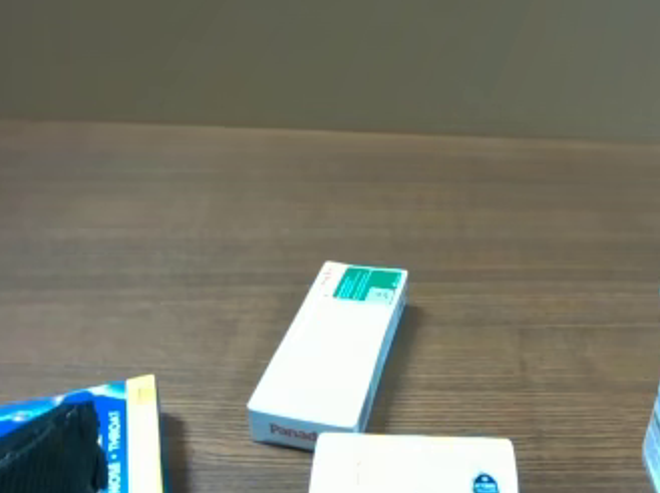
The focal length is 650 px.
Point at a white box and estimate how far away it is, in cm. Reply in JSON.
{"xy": [317, 387], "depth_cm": 30.1}
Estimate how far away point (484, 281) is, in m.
0.423
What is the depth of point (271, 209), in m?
0.487
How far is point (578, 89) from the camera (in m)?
0.604
